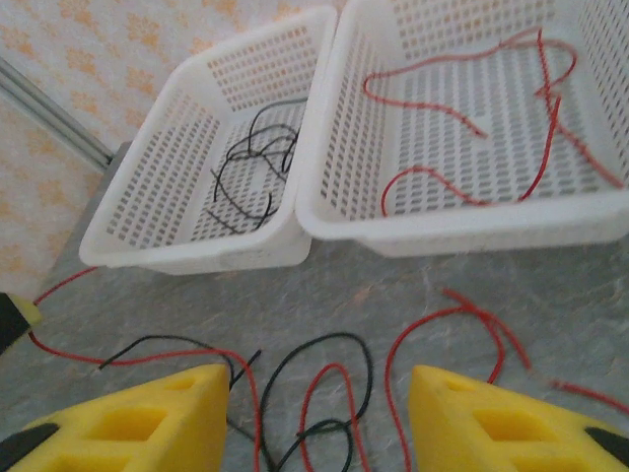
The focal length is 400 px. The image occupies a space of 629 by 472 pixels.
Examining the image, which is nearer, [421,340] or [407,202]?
[421,340]

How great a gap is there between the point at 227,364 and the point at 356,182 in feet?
0.714

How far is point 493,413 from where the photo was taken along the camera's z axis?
7.0 cm

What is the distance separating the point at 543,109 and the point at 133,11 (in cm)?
53.2

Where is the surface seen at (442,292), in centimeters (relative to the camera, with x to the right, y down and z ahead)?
(10.8, 4.8, 33.3)

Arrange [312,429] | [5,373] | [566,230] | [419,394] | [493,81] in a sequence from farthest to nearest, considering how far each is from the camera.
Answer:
[5,373]
[493,81]
[312,429]
[566,230]
[419,394]

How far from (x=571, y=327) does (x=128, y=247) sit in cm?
43.8

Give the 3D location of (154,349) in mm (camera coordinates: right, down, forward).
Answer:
(-179, 127, 444)

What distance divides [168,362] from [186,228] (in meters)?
0.174

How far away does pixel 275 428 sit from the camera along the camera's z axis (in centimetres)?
33.4

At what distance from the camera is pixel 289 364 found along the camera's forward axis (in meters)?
0.360

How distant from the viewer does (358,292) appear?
369mm

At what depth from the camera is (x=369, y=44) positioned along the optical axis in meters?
0.458

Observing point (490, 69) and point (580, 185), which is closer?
point (580, 185)

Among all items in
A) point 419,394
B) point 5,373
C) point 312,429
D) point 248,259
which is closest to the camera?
point 419,394

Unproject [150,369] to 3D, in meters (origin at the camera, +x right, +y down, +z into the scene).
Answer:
(-0.178, 0.146, 0.431)

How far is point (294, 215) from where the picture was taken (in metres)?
0.319

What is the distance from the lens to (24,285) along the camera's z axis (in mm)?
674

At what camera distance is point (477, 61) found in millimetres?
454

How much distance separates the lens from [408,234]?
0.254 m

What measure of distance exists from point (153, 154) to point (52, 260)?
36.8 centimetres

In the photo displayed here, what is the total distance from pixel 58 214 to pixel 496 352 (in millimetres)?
767

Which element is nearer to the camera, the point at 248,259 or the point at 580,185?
the point at 580,185
